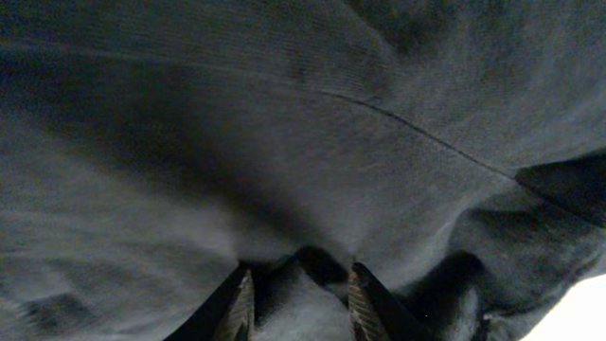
**Question:** Per the end effector's camera, does it need to go up or down to point at the dark cloth at pixel (x=232, y=132)? Format: JSON
**Answer:** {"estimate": "up"}

